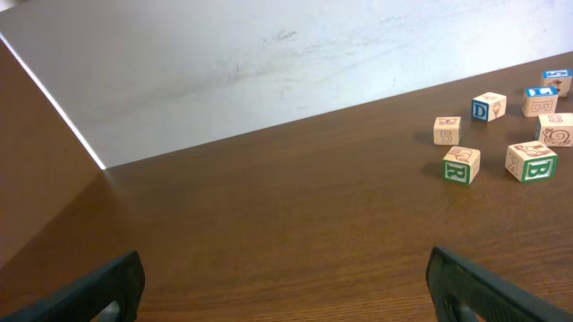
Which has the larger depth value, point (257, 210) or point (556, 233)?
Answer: Point (257, 210)
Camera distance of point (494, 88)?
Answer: About 49.6 cm
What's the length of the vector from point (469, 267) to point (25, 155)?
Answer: About 72.9 cm
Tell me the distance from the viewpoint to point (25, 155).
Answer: About 55.2 cm
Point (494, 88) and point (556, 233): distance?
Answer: About 33.3 cm
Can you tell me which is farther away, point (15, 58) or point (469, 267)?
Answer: Point (15, 58)
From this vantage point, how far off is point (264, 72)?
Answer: About 58.2 cm
